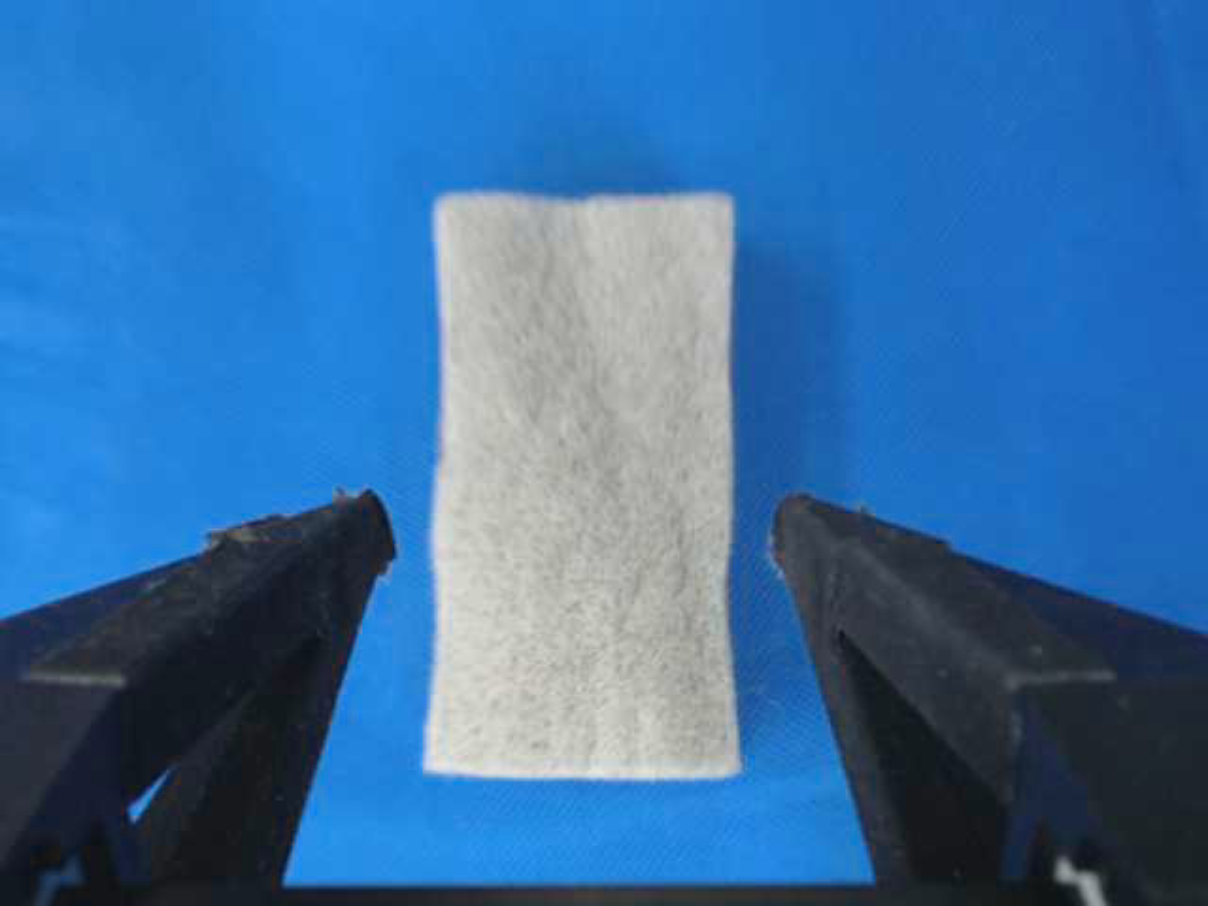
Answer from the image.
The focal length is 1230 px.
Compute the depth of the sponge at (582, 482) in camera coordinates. 23.8 centimetres
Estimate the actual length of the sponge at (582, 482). 11.4 centimetres
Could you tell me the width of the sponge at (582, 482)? 5.8 centimetres
